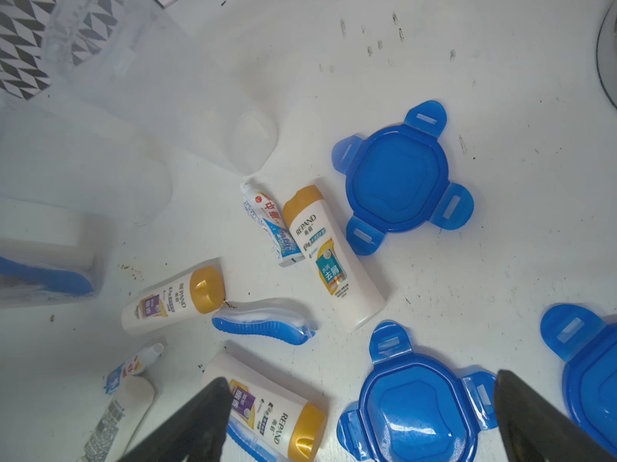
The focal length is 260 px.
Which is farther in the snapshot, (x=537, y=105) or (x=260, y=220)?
(x=260, y=220)

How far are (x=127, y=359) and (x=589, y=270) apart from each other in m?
0.439

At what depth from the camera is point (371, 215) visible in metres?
0.218

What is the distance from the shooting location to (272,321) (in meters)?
0.231

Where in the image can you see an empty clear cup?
[249, 136]

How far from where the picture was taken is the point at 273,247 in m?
0.260

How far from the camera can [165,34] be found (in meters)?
0.179

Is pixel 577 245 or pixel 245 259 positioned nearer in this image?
pixel 577 245

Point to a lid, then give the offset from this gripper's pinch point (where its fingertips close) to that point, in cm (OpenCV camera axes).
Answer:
[418,415], offset (6.4, 6.9, 7.9)

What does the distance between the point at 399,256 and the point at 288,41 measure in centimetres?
26.2

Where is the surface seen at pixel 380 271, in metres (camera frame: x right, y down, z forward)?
(0.062, 0.032, 0.208)

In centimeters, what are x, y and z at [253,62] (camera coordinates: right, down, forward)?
(-6.1, -18.5, 32.5)

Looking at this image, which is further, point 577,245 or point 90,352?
point 90,352

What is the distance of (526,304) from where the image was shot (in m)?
0.158

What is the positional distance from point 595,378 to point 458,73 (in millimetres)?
229

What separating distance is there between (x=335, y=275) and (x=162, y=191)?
0.814ft

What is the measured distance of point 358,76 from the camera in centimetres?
25.6

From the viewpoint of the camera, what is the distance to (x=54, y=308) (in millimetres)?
404

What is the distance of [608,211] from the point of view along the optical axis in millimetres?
146
